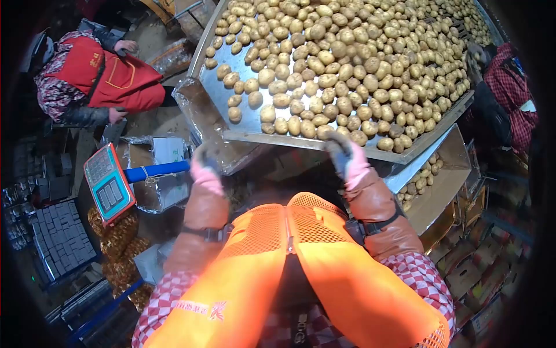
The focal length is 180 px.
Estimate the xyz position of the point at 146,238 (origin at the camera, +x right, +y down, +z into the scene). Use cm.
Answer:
(-151.5, 84.2, 162.5)

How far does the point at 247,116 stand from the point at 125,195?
473 millimetres

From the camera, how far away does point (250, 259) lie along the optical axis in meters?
0.23

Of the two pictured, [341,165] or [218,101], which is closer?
[341,165]

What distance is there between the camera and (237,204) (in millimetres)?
1347

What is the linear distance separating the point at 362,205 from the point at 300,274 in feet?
0.75

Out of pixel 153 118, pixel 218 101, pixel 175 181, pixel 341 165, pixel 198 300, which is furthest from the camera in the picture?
pixel 153 118

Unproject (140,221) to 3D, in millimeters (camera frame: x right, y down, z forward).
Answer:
(-1455, 589, 1517)

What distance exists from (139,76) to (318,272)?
1171mm

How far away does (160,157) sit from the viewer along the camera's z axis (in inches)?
32.30

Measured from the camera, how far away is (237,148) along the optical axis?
2.818 feet

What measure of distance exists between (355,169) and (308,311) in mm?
294

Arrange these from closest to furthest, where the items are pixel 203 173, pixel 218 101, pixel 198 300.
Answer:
pixel 198 300, pixel 203 173, pixel 218 101

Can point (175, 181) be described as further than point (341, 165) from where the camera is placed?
Yes

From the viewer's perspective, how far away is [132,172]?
1.734 ft

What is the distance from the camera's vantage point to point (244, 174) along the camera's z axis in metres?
1.29

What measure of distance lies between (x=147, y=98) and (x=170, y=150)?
0.38m

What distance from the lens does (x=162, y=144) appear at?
0.83 meters

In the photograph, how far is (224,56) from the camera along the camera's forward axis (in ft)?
1.70

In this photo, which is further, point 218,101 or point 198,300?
point 218,101

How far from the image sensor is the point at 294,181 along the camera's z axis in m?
1.29

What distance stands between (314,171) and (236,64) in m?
0.94

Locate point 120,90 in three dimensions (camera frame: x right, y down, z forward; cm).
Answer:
(-82.8, -42.1, 63.6)
